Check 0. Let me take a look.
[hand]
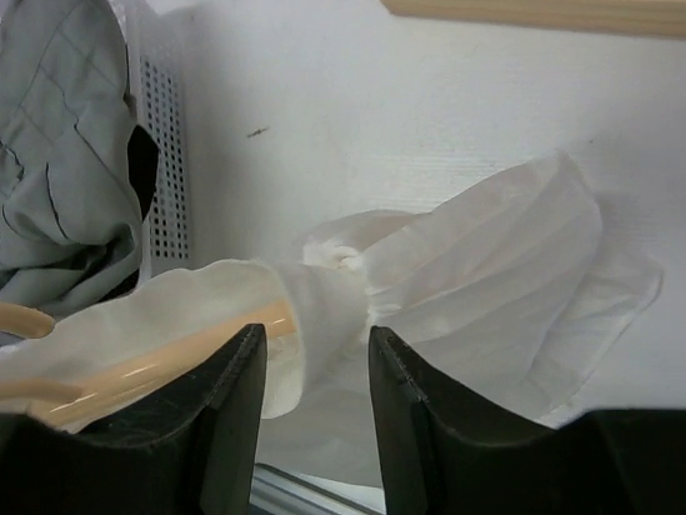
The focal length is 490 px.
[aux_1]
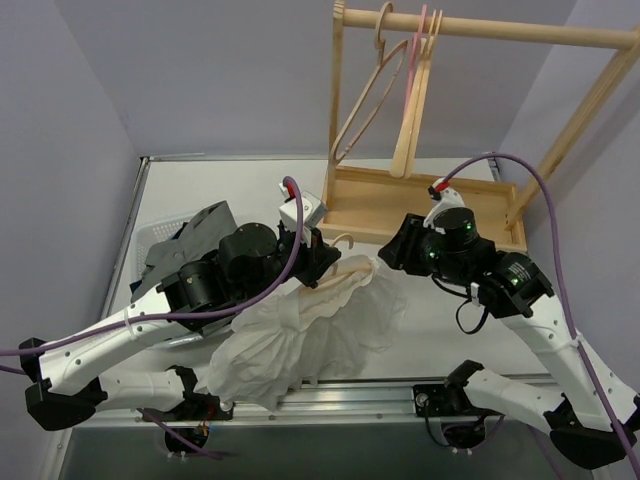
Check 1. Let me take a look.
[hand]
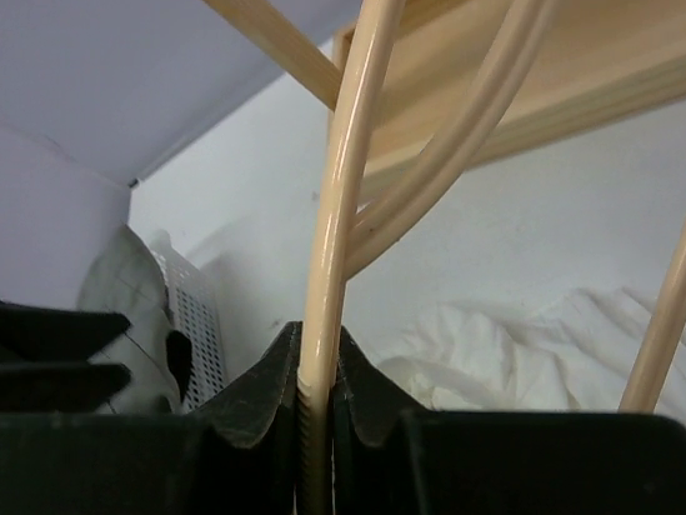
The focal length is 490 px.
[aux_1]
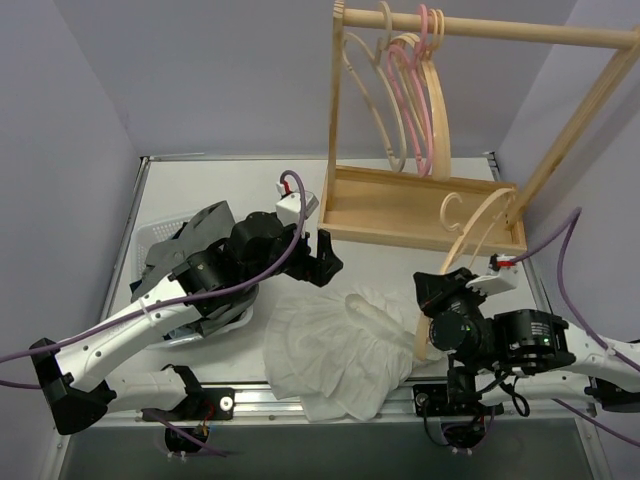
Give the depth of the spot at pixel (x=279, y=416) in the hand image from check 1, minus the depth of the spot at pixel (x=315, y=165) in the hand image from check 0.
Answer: -40.0 cm
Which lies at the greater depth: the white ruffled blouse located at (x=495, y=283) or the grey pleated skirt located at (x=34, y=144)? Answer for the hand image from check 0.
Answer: The grey pleated skirt
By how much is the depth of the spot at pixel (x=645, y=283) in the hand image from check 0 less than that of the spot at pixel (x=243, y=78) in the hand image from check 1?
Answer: 47.9 cm
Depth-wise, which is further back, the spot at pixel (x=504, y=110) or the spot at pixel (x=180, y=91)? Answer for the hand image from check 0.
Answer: The spot at pixel (x=180, y=91)
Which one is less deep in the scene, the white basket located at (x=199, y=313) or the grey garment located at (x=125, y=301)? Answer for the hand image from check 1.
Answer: The grey garment
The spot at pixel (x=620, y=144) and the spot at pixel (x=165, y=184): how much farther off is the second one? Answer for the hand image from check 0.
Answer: 12.8 cm
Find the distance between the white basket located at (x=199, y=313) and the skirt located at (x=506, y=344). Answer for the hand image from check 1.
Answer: 41.2 cm
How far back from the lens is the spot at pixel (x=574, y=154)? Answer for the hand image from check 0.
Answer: 37.7 cm
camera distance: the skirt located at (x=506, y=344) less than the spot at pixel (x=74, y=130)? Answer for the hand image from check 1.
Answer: Yep
